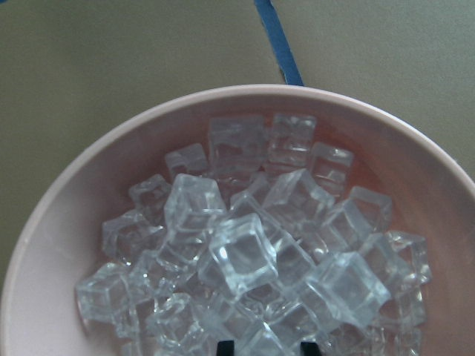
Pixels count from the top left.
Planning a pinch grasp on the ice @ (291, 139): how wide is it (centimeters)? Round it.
2 centimetres.
